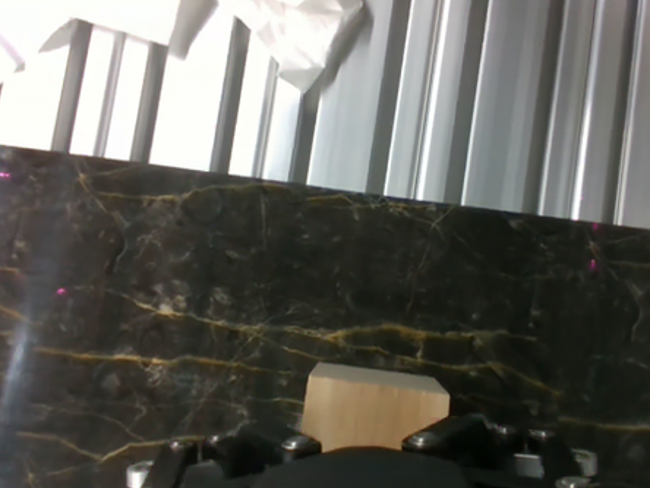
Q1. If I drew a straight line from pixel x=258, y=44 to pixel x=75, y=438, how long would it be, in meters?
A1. 0.21 m

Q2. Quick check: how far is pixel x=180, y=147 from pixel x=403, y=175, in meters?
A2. 0.11 m

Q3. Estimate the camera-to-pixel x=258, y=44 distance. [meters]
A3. 0.34 m

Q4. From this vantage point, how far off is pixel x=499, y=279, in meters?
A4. 0.33 m

